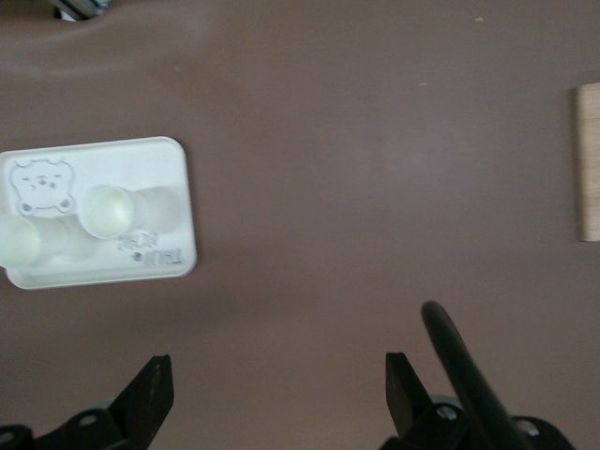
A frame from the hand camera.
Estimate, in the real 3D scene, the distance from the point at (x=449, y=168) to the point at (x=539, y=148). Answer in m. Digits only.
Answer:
0.142
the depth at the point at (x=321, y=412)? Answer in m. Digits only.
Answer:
0.601
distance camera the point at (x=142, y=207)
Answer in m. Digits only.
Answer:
0.554
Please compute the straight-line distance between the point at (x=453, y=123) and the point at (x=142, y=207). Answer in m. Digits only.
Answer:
0.496
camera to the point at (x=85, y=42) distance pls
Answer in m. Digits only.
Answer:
0.567
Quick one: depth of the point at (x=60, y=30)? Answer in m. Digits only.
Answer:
0.566
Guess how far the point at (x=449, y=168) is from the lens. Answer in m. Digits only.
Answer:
0.566
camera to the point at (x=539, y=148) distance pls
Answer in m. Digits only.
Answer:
0.559
